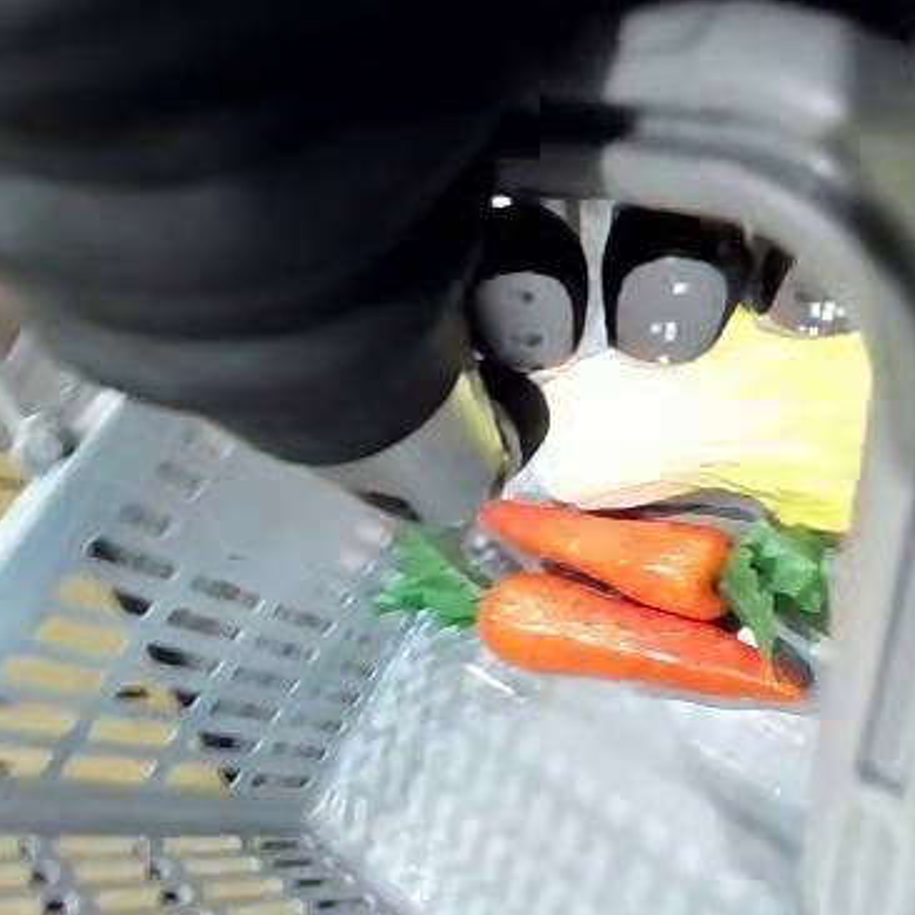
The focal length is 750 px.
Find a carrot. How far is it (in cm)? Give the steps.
Location: (666, 566)
Edge pixels: (516, 547), (719, 575)
Size in the image = sqrt((719 - 516)^2 + (575 - 547)^2) = 205 px
Actual size ≈ 8.8 cm
Distance from the camera = focal length * actual size / size in the image = 750 * 8.8 / 205 = 32.2 cm
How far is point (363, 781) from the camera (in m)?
0.357
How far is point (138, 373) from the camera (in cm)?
6.7
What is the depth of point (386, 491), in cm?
10.1
